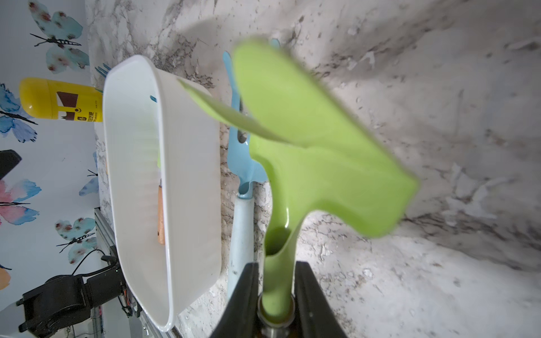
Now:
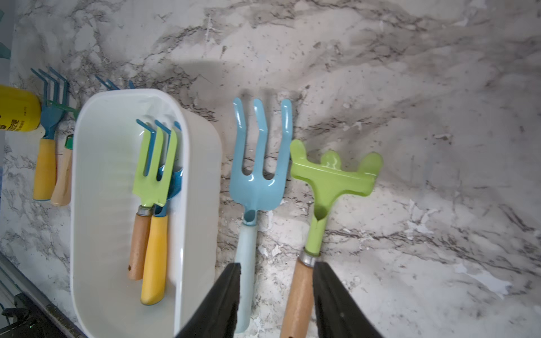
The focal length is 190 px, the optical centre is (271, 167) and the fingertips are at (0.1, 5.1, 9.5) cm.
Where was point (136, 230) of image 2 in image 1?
[157, 201]
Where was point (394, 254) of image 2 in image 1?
[424, 245]
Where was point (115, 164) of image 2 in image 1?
[140, 141]
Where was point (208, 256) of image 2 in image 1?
[210, 230]
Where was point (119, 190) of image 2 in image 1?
[147, 165]
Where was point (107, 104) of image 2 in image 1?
[119, 83]
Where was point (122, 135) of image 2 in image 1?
[144, 114]
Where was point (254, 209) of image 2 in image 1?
[249, 181]
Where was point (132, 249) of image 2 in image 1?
[158, 218]
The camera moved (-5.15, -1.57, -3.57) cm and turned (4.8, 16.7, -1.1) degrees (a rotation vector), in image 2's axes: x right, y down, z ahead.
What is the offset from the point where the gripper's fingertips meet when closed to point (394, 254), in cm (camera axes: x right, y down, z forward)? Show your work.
Same point in image 1: (424, 245)
Lens distortion: small
With the camera's turn undone = (424, 245) rotated by (-4.8, -16.7, 1.1) degrees = (350, 252)
Parallax in x = 350 - 394 = -44 px
Pixels from centre = 350 - 271 = 79 px
Depth = (focal length · move right - pixels from centre · move ahead) / parallax = (190 · (-5.15) - 79 · (-3.57)) / (-44) = (-978.5 - (-282.03)) / (-44) = -696.47 / (-44) = 15.8 cm
Right of the camera ≈ 10.3 cm
Down from the camera ≈ 6.7 cm
Offset = (right, down, depth) - fingertips = (10.3, 6.7, 15.8) - (0.1, 5.1, 9.5) = (10.2, 1.6, 6.3) cm
Between the fingers? no
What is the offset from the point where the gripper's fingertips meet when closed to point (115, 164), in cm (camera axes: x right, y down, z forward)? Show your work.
Same point in image 1: (140, 141)
Lens distortion: small
With the camera's turn undone = (140, 141) rotated by (-4.8, -16.7, 1.1) degrees = (37, 148)
Parallax in x = 37 - 115 = -78 px
Pixels from centre = 37 - 271 = -234 px
Depth = (focal length · move right - pixels from centre · move ahead) / parallax = (190 · (-5.15) - (-234) · (-3.57)) / (-78) = (-978.5 - 835.38) / (-78) = -1813.88 / (-78) = 23.3 cm
Right of the camera ≈ -19.3 cm
Down from the camera ≈ -0.3 cm
Offset = (right, down, depth) - fingertips = (-19.3, -0.3, 23.3) - (0.1, 5.1, 9.5) = (-19.4, -5.4, 13.8) cm
Between the fingers? no
